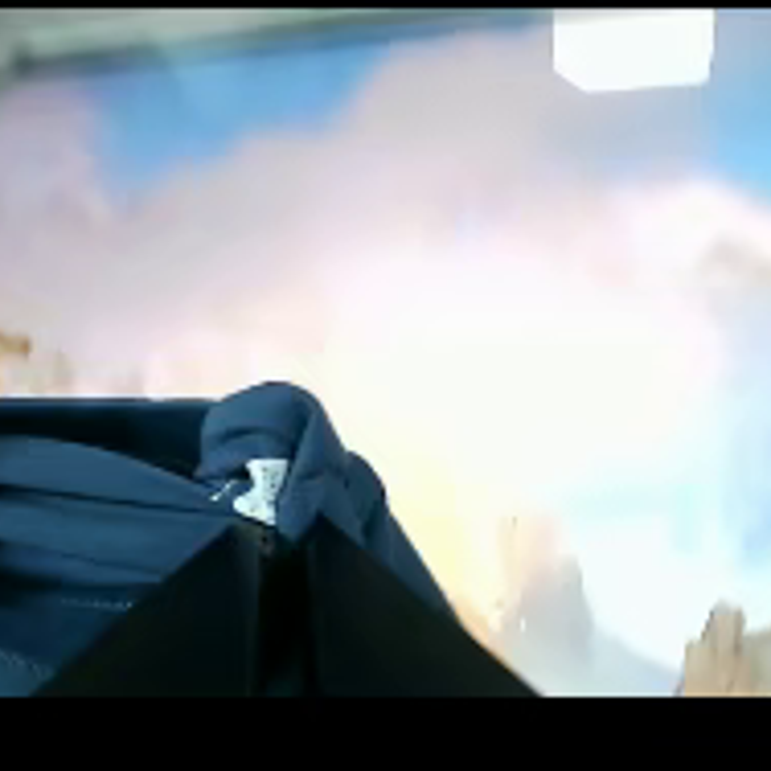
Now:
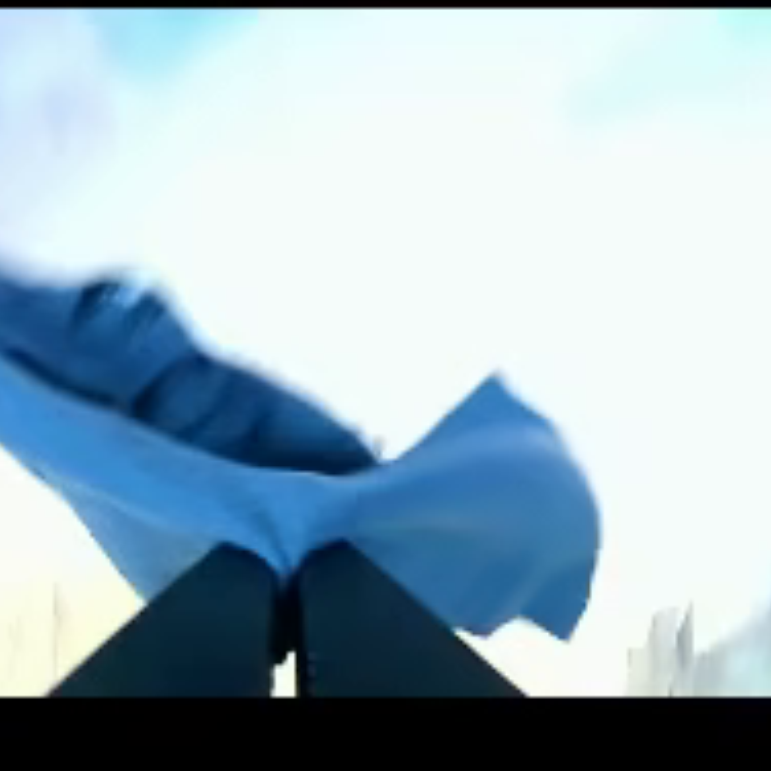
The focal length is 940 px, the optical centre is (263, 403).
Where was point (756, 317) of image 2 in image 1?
out of view
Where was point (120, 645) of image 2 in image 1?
on the gripper
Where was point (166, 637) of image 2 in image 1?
on the gripper
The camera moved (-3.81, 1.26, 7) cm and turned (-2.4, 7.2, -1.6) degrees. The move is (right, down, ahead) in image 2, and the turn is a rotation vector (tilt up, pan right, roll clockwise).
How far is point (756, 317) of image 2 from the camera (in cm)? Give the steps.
In image 1: out of view, so can't triangulate
Depth by eye ≈ 56.4 cm
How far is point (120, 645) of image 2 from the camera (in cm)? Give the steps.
In image 1: it moves with the camera, so can't triangulate
Depth by eye ≈ 11.0 cm
